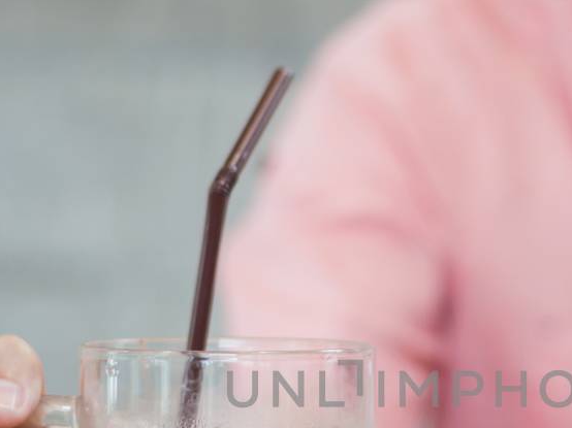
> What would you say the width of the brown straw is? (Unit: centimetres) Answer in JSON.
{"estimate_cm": 0.6}
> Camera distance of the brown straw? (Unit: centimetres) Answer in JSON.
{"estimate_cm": 66.9}
